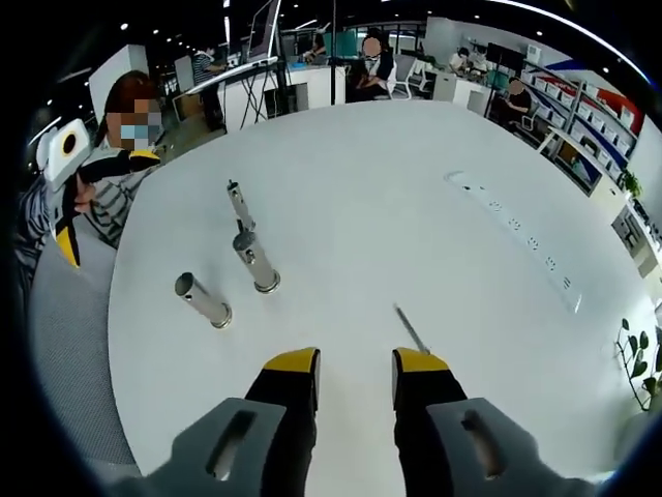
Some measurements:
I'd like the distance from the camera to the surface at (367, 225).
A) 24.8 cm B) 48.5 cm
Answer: A)
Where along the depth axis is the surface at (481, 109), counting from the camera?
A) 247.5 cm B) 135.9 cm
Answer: A)
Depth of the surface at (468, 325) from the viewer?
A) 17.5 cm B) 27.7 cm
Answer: A)
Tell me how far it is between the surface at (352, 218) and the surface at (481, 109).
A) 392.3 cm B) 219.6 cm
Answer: A)
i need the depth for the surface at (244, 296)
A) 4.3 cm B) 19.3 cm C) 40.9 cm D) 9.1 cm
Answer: B)
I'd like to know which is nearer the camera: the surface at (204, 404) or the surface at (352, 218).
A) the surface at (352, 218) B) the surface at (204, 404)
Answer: B)
